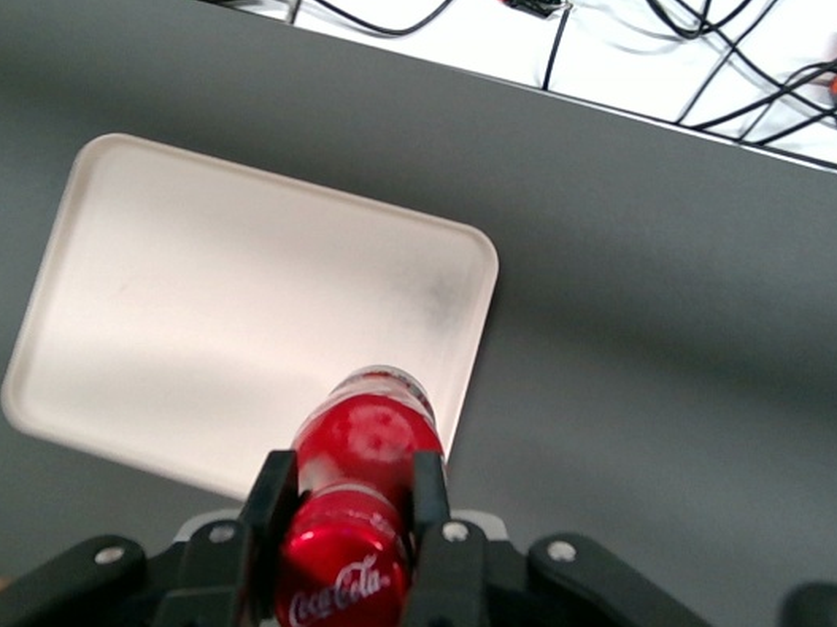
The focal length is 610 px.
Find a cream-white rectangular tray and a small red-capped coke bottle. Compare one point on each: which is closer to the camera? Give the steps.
Cream-white rectangular tray: at (212, 291), depth ≈ 53.0 cm
Small red-capped coke bottle: at (342, 580), depth ≈ 11.2 cm
Compare the depths: 11.2 < 53.0
Closer to the camera: small red-capped coke bottle
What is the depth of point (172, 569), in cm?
10.0
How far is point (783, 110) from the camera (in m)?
0.528
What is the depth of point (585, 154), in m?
0.525
